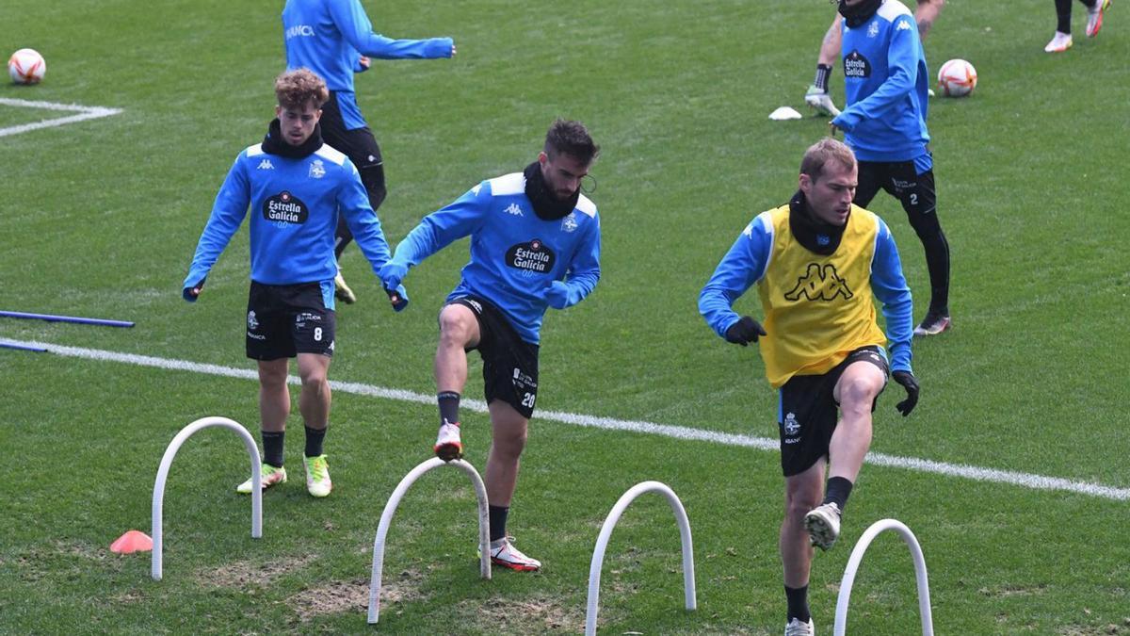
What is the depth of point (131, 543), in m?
15.609
